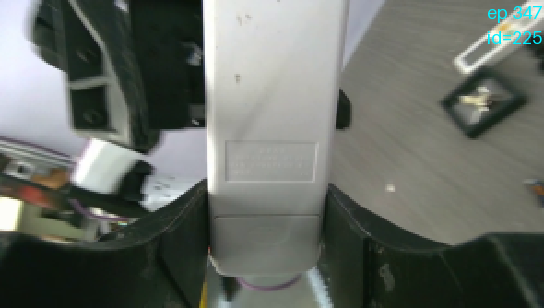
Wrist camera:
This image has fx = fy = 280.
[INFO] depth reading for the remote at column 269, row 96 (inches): 4
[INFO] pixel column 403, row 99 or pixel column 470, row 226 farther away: pixel column 403, row 99
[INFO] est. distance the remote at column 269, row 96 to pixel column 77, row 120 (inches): 4
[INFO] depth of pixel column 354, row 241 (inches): 3
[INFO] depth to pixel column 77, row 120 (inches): 5
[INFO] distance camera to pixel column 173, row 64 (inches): 6
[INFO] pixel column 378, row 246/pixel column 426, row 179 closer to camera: pixel column 378, row 246
